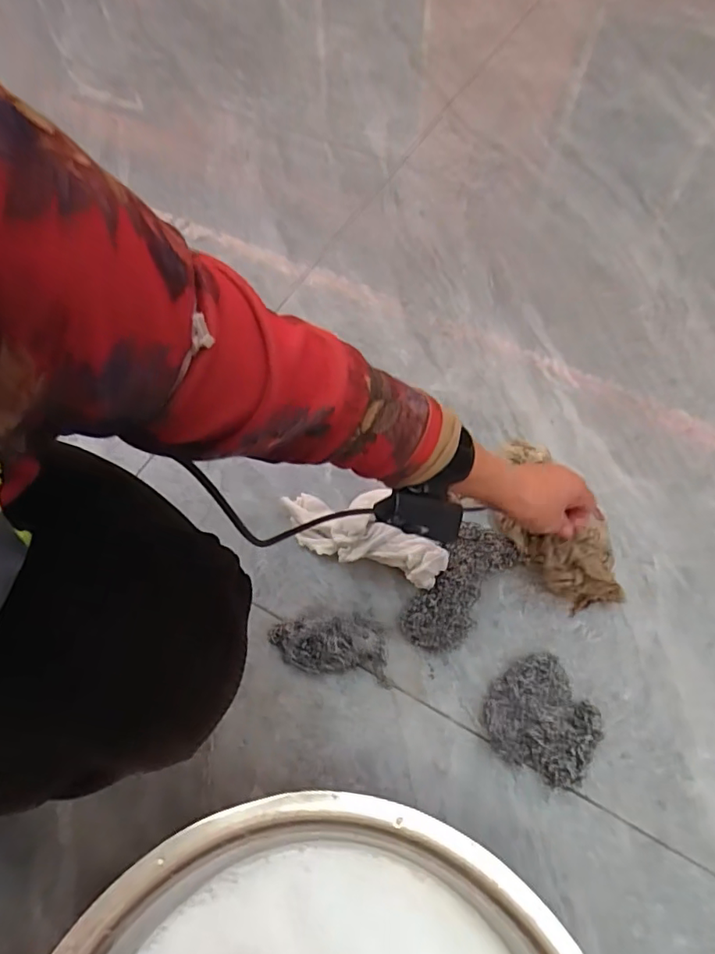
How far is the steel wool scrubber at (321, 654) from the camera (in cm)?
56.7
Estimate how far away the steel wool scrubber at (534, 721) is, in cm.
53.4
